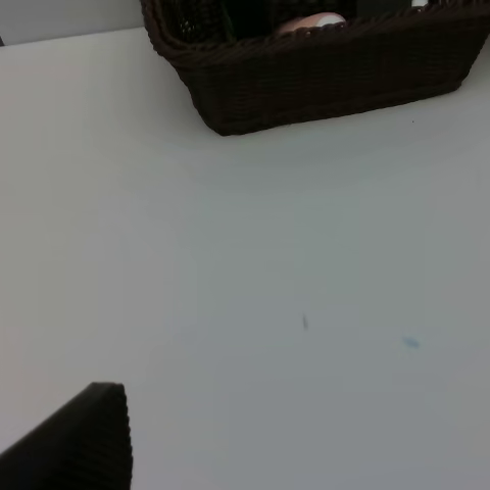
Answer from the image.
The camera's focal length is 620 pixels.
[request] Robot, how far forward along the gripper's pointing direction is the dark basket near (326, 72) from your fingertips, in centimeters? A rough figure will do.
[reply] Around 39 cm to go.
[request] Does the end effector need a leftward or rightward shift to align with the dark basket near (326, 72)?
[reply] It's right for the dark basket near (326, 72).
